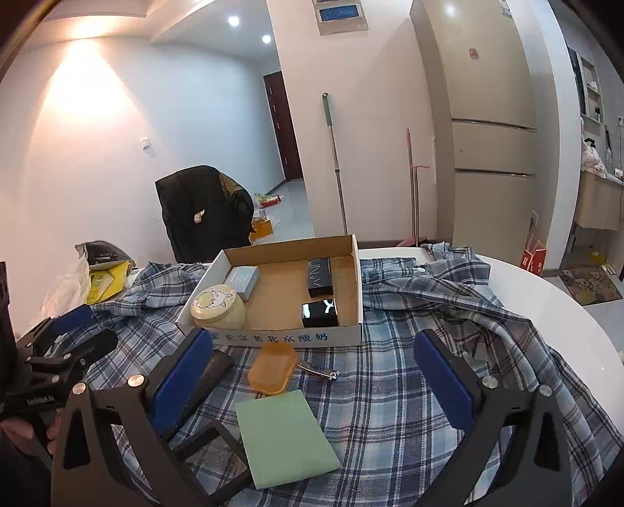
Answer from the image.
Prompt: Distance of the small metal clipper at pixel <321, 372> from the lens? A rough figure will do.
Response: That's 0.23 meters.

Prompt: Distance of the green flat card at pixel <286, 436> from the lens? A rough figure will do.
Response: That's 0.16 meters.

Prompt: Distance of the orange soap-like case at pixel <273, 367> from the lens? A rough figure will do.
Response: That's 0.23 meters.

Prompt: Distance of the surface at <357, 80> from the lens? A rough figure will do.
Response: That's 1.20 meters.

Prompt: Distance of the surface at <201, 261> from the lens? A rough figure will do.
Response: That's 1.58 meters.

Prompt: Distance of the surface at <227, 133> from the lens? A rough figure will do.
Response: That's 2.67 meters.

